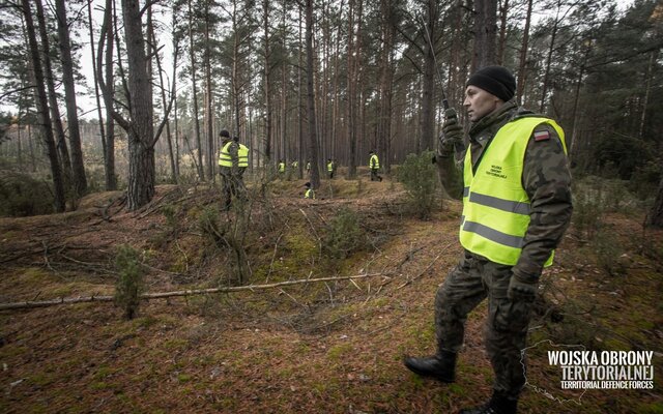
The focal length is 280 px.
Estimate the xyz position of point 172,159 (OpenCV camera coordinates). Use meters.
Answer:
(-10.39, -3.08, 18.47)

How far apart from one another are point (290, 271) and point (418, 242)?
2.28 meters

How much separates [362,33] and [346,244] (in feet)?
59.5

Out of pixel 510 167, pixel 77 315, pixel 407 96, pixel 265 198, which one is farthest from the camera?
pixel 407 96

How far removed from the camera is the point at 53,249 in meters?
4.68

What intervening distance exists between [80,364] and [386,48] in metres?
18.3

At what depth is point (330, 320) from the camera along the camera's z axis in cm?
318

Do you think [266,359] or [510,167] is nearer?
[510,167]

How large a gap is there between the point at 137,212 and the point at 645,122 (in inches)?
1055

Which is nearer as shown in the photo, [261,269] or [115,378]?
[115,378]

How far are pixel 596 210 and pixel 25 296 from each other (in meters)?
8.46

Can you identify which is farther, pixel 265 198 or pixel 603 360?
pixel 265 198

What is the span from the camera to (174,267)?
486 centimetres

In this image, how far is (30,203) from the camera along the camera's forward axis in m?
8.29

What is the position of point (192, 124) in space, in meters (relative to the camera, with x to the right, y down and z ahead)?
(-24.43, -14.44, 49.53)

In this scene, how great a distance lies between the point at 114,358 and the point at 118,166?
5303cm

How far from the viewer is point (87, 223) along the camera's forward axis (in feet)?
21.2

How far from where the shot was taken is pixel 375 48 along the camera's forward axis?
18219 mm

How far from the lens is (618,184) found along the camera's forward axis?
299 inches

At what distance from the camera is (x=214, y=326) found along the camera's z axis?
2.86 metres

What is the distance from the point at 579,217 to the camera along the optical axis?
514 centimetres

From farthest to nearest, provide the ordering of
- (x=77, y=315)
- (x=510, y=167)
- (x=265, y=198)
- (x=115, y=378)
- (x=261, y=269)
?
1. (x=265, y=198)
2. (x=261, y=269)
3. (x=77, y=315)
4. (x=115, y=378)
5. (x=510, y=167)

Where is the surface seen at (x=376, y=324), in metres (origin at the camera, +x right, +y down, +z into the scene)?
(0.47, 1.23, 2.96)
